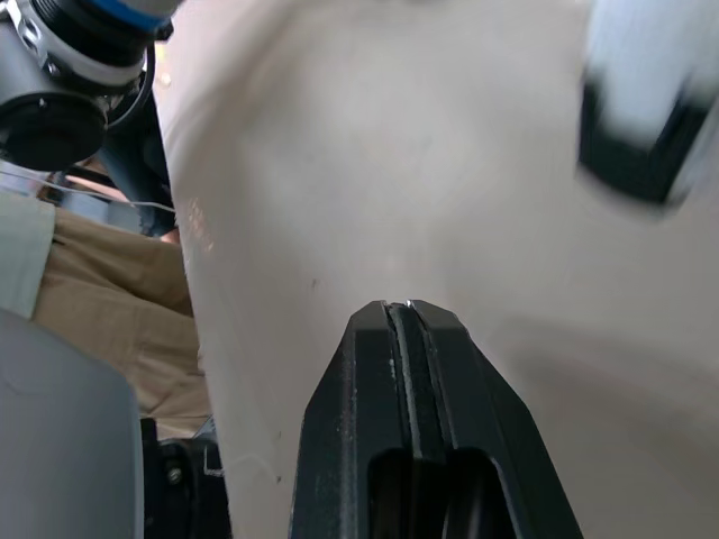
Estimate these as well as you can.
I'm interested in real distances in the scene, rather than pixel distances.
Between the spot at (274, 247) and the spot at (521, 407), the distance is 12.9 cm.
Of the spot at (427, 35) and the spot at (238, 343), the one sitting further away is the spot at (238, 343).
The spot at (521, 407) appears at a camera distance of 6.3 cm.
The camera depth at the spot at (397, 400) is 6.1 cm.
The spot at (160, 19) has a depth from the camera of 21.6 cm.
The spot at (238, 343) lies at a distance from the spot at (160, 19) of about 16.6 cm.
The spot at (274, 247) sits 17.5 cm from the camera.
